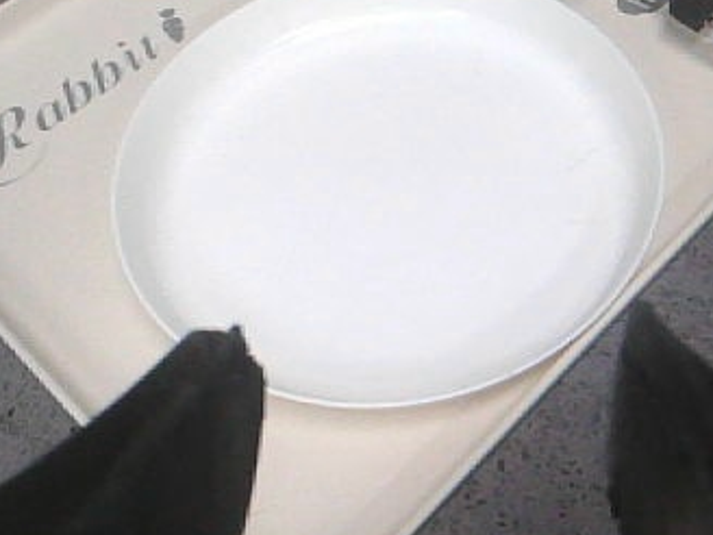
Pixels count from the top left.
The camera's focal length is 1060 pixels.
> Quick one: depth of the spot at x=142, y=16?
17.0 inches
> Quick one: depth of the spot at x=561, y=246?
13.7 inches
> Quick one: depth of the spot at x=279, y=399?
13.1 inches
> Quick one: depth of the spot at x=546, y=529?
12.0 inches
